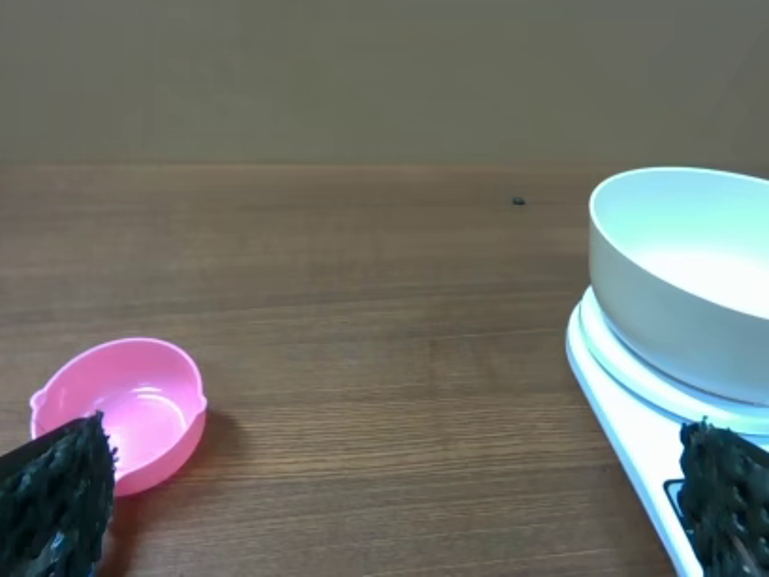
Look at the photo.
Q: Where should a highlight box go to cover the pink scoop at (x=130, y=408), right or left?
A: Left
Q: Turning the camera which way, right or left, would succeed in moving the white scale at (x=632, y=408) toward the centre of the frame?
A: Right
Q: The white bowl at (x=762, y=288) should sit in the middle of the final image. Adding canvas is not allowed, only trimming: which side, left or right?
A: Left
